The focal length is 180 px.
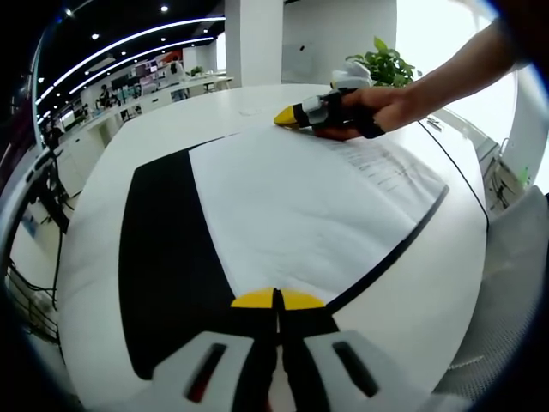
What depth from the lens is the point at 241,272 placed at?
13.0cm

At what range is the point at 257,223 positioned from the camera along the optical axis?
16.4 centimetres

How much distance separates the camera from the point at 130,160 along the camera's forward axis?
276 mm

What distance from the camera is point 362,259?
0.13 m

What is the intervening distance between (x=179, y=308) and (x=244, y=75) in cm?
290.6

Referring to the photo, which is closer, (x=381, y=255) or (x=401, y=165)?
(x=381, y=255)

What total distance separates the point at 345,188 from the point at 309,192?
0.04m

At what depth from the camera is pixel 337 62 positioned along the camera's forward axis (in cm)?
200.4

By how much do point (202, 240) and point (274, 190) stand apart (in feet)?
0.30

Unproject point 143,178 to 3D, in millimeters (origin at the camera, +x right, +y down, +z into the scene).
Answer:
(-209, -42, 226)

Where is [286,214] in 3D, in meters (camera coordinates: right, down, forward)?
(0.010, 0.008, 0.172)

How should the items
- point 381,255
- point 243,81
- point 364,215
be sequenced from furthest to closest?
1. point 243,81
2. point 364,215
3. point 381,255

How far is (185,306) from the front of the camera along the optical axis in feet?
0.35

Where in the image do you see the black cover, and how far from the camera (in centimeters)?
[163, 257], 13.7 centimeters

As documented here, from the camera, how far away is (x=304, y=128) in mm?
319

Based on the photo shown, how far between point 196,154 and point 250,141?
0.09 meters

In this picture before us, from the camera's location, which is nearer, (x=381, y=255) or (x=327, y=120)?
(x=381, y=255)

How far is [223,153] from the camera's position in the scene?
0.859 ft
